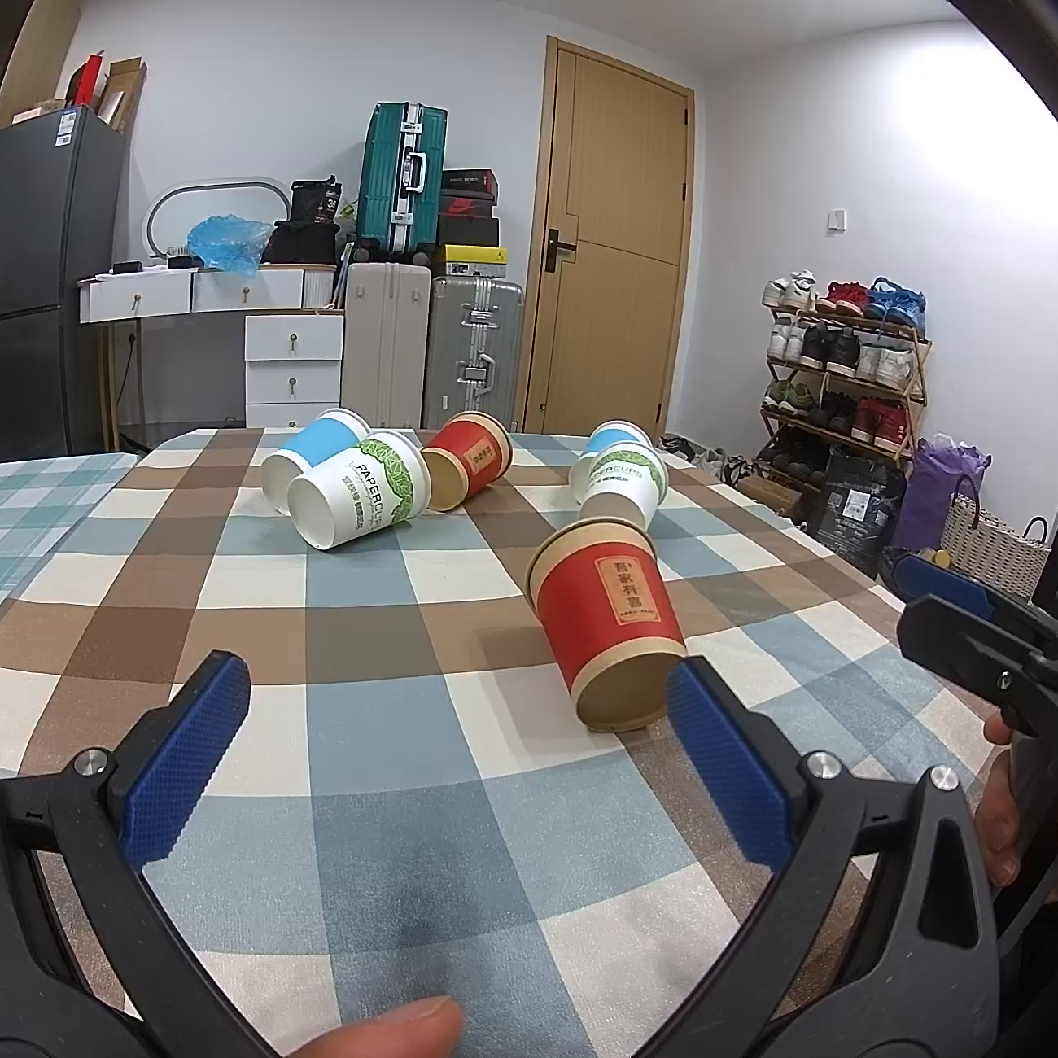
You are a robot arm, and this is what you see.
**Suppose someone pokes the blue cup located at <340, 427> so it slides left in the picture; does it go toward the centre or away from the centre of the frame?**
away from the centre

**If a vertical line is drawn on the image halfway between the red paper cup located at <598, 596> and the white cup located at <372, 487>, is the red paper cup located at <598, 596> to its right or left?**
right

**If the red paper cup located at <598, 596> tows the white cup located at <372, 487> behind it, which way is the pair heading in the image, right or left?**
right

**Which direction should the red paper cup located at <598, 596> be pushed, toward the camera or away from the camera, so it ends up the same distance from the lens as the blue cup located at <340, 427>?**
away from the camera

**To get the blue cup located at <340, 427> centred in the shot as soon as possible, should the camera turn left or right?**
left

